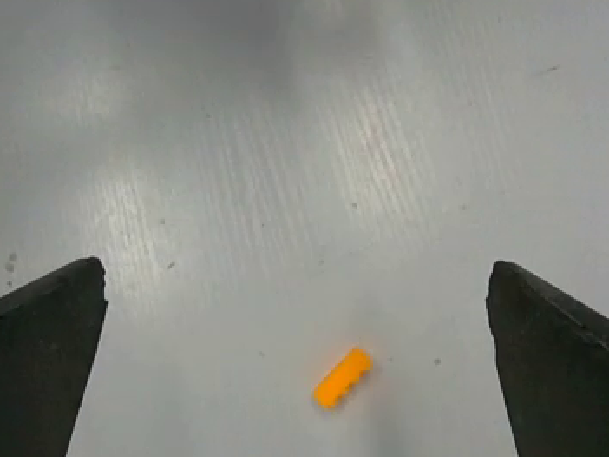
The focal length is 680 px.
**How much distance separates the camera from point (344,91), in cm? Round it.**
36 cm

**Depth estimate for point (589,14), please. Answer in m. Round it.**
0.35 m

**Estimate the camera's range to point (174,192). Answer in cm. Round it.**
35 cm

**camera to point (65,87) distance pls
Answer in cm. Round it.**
36 cm

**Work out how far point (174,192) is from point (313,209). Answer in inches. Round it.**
3 in

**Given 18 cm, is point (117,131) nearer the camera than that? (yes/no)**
No

